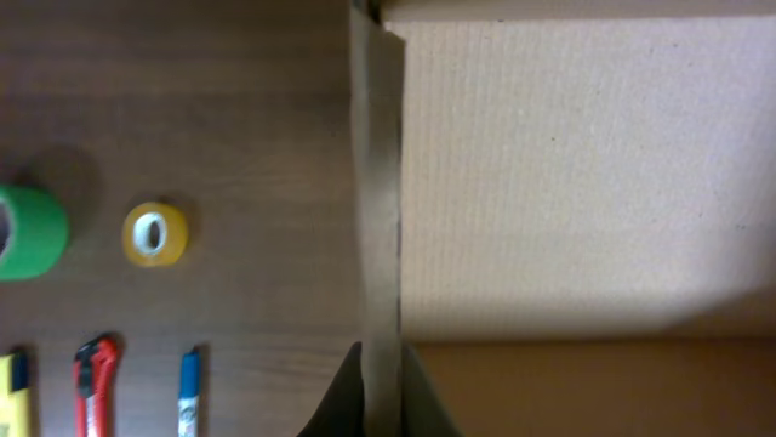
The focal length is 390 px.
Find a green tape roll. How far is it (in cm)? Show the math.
Position in the image: (33, 217)
Edges: (33, 189), (33, 276)
Size in pixels = 276 - 189 = 87 px
Real size ~ 8.0 cm
Depth = focal length * real size / size in pixels = 390 * 8.0 / 87 = 35.9 cm
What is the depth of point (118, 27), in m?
0.396
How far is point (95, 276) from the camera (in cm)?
37.8
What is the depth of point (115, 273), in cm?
37.7
